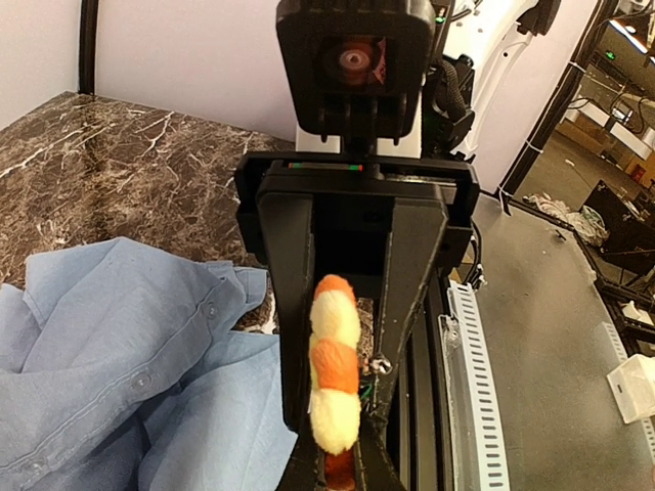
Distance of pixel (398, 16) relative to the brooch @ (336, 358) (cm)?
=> 7.7
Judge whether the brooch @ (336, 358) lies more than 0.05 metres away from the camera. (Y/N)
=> Y
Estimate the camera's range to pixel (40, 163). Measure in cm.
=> 41.3
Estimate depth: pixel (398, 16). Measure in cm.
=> 6.1
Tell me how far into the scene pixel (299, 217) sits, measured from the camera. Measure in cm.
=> 12.1
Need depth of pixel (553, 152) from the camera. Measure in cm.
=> 401.0
